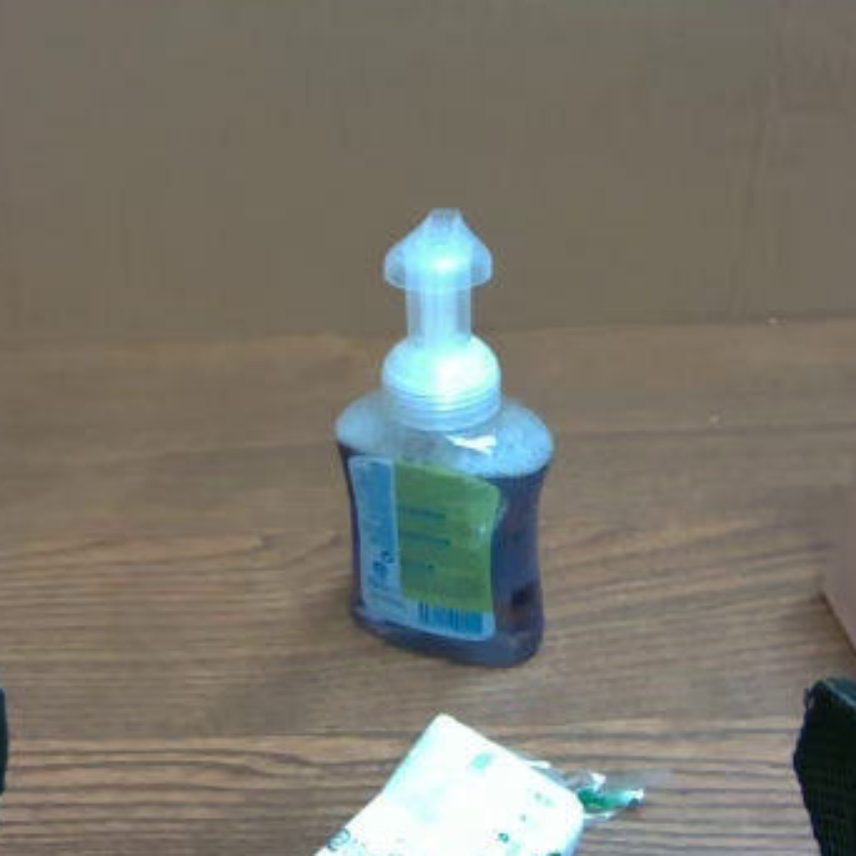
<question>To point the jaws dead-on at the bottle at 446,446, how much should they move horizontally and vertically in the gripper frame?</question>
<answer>1.3 cm to the right and 6.1 cm down</answer>
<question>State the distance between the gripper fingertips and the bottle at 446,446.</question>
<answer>19.1 cm</answer>
